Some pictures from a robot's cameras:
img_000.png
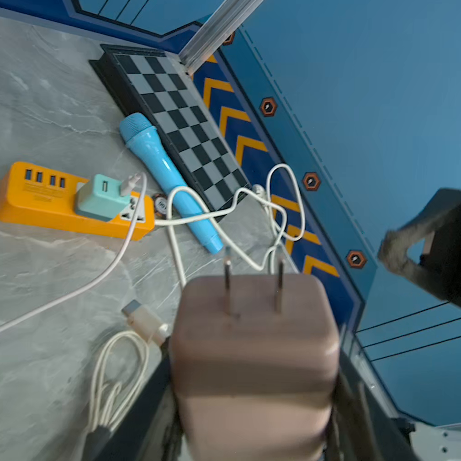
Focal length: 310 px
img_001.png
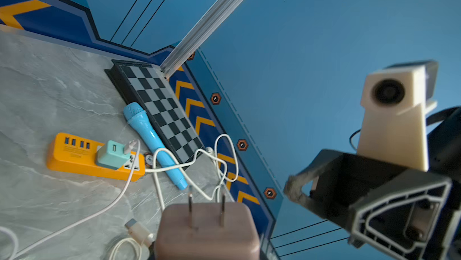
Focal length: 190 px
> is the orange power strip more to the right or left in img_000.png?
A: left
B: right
A: left
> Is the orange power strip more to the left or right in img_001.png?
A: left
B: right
A: left
